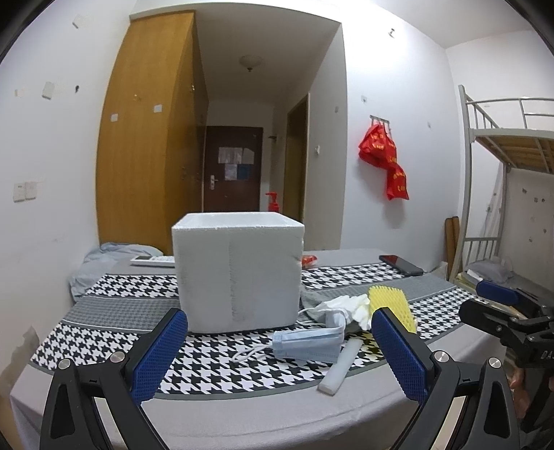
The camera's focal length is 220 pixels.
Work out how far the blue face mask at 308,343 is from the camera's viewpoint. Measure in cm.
23.2
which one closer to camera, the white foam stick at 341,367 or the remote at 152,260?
white foam stick
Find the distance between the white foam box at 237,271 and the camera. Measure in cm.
28.2
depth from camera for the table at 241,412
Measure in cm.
15.9
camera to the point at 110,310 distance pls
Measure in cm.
29.9
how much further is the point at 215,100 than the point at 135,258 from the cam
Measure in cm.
295.3
